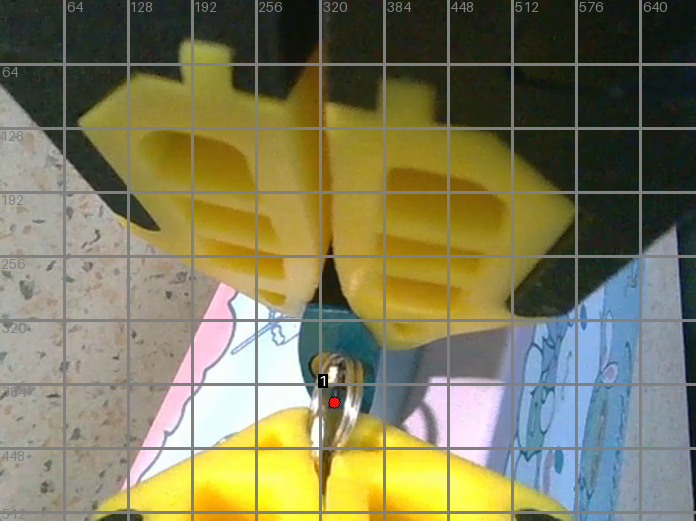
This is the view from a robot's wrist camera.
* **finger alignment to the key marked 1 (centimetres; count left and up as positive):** -0.1, 1.2
